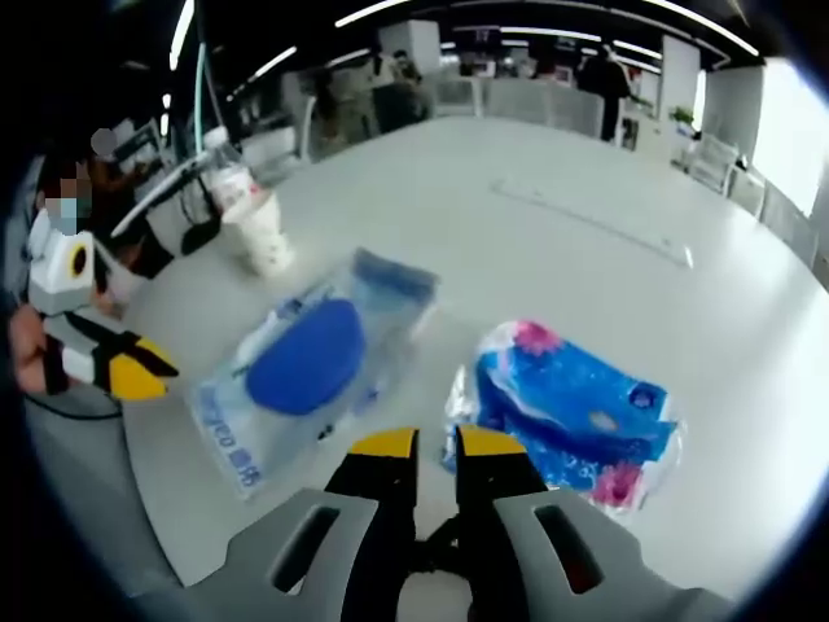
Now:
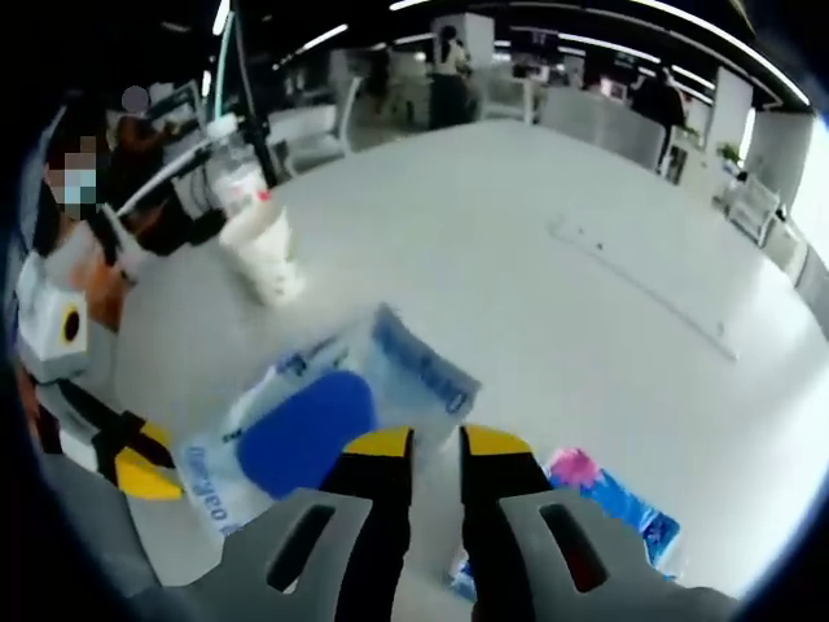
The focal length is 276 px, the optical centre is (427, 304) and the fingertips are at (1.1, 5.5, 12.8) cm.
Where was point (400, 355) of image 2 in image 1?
[377, 278]
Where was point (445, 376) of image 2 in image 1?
[410, 279]
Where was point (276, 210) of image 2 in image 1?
[267, 195]
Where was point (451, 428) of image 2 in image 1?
[420, 315]
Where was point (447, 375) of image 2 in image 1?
[411, 277]
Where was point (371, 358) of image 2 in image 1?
[354, 288]
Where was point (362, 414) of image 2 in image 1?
[350, 327]
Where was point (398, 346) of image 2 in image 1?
[374, 273]
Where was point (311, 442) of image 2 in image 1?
[311, 359]
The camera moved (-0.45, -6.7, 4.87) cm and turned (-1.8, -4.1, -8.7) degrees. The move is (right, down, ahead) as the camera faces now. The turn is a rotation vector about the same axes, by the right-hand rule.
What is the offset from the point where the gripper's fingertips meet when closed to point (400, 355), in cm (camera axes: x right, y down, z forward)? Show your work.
Same point in image 1: (377, 278)
Lens distortion: small
With the camera's turn undone = (377, 278) rotated by (1.8, 4.1, 8.7) degrees = (402, 264)
Disparity in y = 264 - 355 = -91 px
Pixels from centre = 264 - 304 = -40 px
Depth = (focal length · move down - pixels from centre · move ahead) / disparity = (276 · (-6.7) - (-40) · 4.87) / (-91) = (-1849.2 - (-194.8)) / (-91) = -1654.4 / (-91) = 18.2 cm
Right of the camera = (x - centre x) · depth / focal length = (400 - 427) · 18.2 / 276 = -1.8 cm
Down from the camera = (y - centre y) · depth / focal length = (355 - 304) · 18.2 / 276 = 3.4 cm
From the fingertips = (right, down, depth) - fingertips = (-1.8, 3.4, 18.2) - (1.1, 5.5, 12.8) = (-2.9, -2.1, 5.4) cm
Would closing now pinch that exact spot? no
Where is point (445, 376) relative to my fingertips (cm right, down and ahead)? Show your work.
Same point in image 1: (410, 279)
Lens distortion: small
With the camera's turn undone = (410, 279) rotated by (1.8, 4.1, 8.7) degrees = (434, 270)
Disparity in y = 270 - 376 = -106 px
Pixels from centre = 270 - 304 = -34 px
Depth = (focal length · move down - pixels from centre · move ahead) / disparity = (276 · (-6.7) - (-34) · 4.87) / (-106) = (-1849.2 - (-165.58)) / (-106) = -1683.62 / (-106) = 15.9 cm
Right of the camera = (x - centre x) · depth / focal length = (445 - 427) · 15.9 / 276 = 1.0 cm
Down from the camera = (y - centre y) · depth / focal length = (376 - 304) · 15.9 / 276 = 4.1 cm
From the fingertips = (right, down, depth) - fingertips = (1.0, 4.1, 15.9) - (1.1, 5.5, 12.8) = (-0.1, -1.4, 3.1) cm
Would closing now pinch that exact spot? no
